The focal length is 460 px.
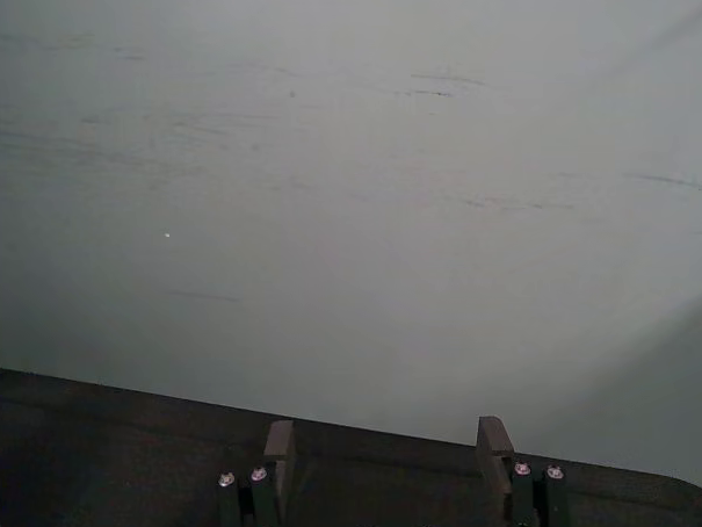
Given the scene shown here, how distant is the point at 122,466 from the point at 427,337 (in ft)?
1.404

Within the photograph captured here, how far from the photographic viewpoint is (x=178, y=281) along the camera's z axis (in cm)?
68.0

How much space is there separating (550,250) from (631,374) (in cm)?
23.2

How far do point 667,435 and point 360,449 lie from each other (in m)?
0.566

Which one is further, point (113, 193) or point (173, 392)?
point (173, 392)

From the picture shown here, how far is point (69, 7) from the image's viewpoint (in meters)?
0.567

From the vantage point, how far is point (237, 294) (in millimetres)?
675

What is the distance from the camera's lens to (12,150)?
0.642 meters

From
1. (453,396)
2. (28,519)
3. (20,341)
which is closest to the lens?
(28,519)

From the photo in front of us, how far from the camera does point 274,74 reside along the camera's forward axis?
22.15 inches

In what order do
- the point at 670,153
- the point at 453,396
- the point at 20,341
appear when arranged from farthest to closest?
1. the point at 20,341
2. the point at 453,396
3. the point at 670,153

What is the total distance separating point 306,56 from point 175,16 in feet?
0.551

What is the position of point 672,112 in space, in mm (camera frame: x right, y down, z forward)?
(375, -177, 527)

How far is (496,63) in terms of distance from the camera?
1.734 feet

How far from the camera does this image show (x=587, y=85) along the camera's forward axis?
526 millimetres

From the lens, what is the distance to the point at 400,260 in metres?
0.626

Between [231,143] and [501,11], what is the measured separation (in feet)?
1.184

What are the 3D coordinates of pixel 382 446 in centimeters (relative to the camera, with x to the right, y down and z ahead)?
(2.7, 15.5, 38.5)

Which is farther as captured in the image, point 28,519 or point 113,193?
point 113,193

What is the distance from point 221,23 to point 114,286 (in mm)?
411

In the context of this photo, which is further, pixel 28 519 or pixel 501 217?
pixel 501 217

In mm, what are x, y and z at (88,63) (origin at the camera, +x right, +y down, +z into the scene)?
(-338, -258, 588)

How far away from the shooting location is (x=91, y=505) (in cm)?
31.9
